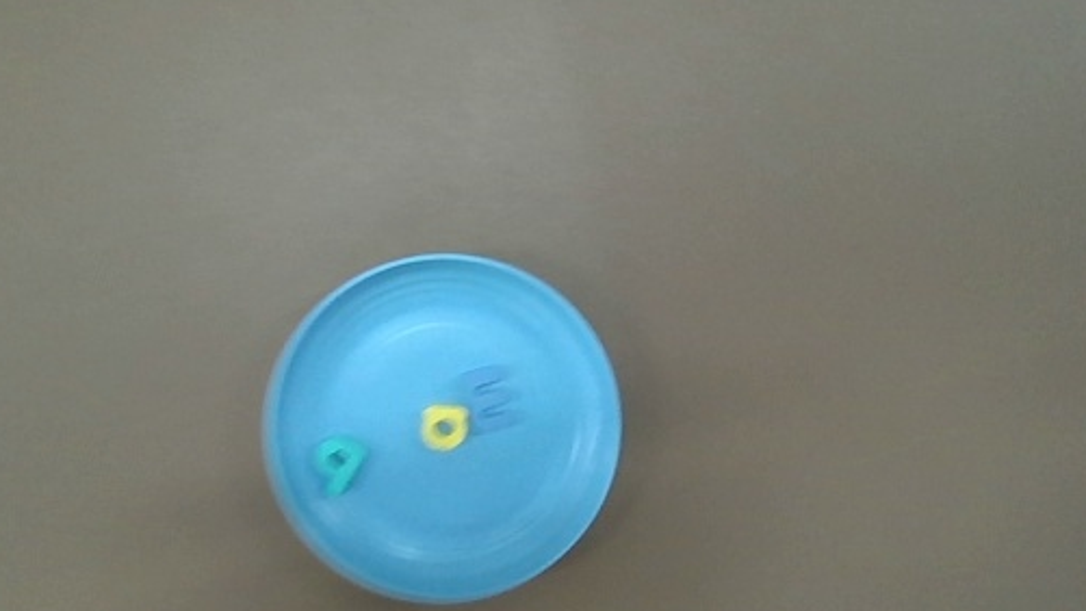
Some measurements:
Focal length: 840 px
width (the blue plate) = 20.0 cm
